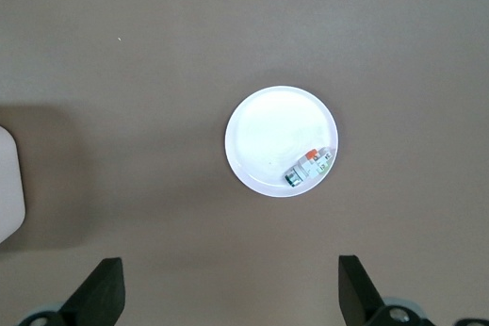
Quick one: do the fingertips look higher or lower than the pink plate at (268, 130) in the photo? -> lower
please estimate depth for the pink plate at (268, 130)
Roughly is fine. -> around 61 centimetres
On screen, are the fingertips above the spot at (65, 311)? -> yes
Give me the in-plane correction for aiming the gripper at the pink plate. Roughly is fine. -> 4 centimetres to the right, 1 centimetre up
